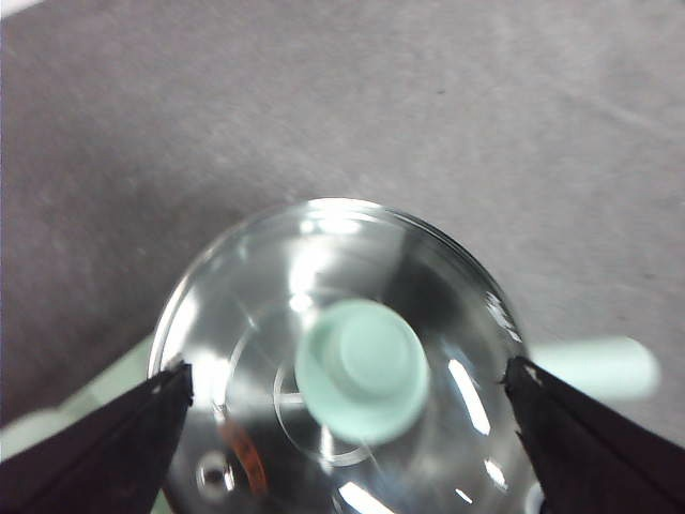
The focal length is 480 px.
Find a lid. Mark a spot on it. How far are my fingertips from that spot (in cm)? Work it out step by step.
Where the fingertips would meet: at (354, 374), depth ≈ 12.3 cm
Lid: at (348, 339), depth ≈ 16.2 cm
Ahead = object depth - fingertip depth = 16.2 - 12.3 = 3.9 cm
Right of the fingertips ≈ -0.2 cm
Down from the fingertips ≈ -0.2 cm
Distance = √(ahead² + right² + down²) = √(3.9² + (-0.2)² + (-0.2)²) = 3.9 cm
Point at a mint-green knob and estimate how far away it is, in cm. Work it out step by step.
Location: (360, 363)
Opposite edges: (310, 331), (417, 415)
Size in the image = √((417 - 310)² + (415 - 331)²) = 136 px
Physical size ≈ 4.9 cm
Depth = focal length × physical size / size in the image = 480 × 4.9 / 136 = 17.3 cm
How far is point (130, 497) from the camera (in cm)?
9.5
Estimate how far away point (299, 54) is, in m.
0.449
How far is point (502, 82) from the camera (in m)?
0.480
